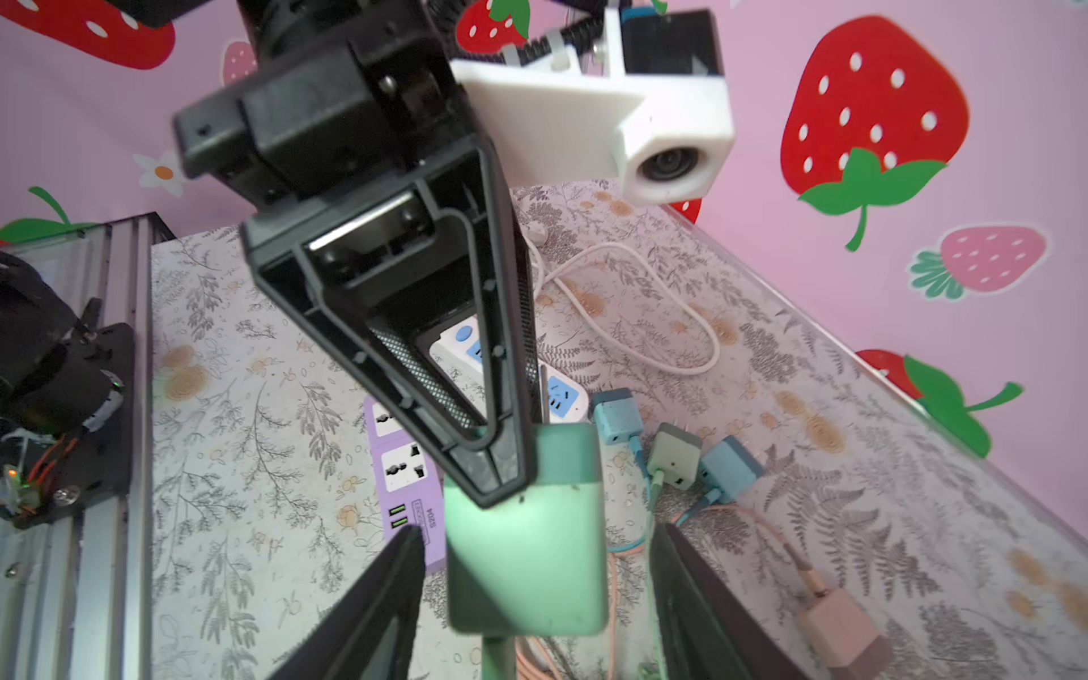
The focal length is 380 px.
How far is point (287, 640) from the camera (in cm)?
28.2
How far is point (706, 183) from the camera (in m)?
0.12
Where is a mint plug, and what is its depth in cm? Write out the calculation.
Location: (523, 564)
Opposite edges: (446, 533), (605, 528)
Apparent size = √((605 − 446)² + (533 − 528)²) = 159 px
True size ≈ 3.7 cm
Depth = focal length × true size ÷ apparent size = 380 × 3.7 ÷ 159 = 8.8 cm
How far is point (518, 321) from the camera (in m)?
0.09
